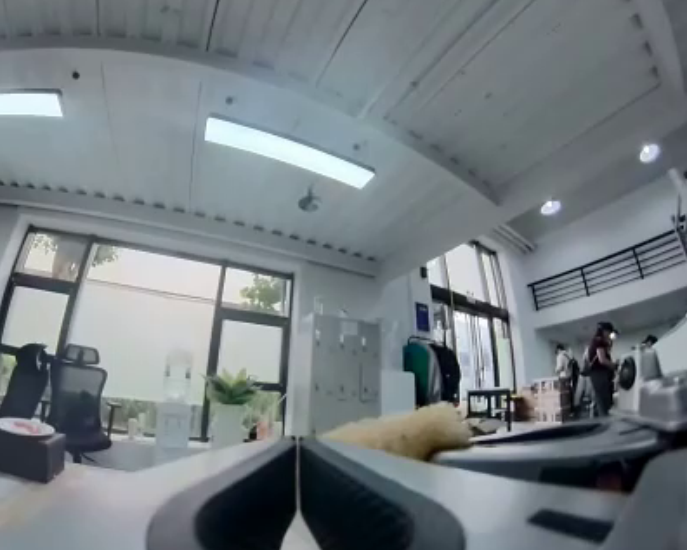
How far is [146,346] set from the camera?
229.0 centimetres

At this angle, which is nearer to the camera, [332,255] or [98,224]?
[98,224]

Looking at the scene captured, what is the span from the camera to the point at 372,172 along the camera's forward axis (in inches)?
72.79

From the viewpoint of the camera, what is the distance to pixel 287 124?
72.31 inches

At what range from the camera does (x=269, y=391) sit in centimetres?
282.0

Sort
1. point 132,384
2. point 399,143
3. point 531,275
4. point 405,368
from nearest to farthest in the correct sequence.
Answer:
point 399,143
point 132,384
point 405,368
point 531,275

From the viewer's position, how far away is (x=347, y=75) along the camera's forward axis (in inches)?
59.90

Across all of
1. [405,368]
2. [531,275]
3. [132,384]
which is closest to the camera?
[132,384]

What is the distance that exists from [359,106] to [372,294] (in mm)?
2577

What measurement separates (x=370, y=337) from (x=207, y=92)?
9.041 ft

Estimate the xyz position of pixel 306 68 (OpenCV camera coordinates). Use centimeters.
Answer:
(-18.6, -131.5, 145.3)

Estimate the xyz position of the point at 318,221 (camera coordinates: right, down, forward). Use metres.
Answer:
(-0.283, -0.629, 3.024)

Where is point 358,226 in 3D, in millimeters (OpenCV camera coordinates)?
(180, -583, 3164)

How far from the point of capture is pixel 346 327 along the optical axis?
2.834 m

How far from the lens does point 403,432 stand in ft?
0.400

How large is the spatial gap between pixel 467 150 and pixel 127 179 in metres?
3.146

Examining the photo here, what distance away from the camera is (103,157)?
5.624 feet

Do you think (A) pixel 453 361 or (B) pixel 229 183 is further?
(A) pixel 453 361

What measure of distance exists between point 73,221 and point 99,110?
1.476 meters

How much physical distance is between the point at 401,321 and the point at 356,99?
119.91 inches

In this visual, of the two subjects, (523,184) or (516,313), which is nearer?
(523,184)

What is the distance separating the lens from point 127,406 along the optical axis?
195.4cm

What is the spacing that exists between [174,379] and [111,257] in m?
1.747
